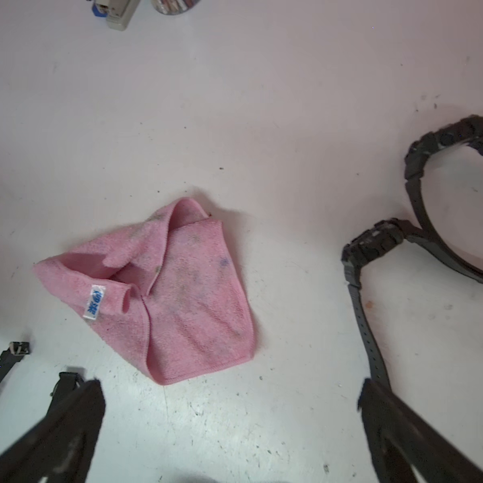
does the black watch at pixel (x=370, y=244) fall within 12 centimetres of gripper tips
No.

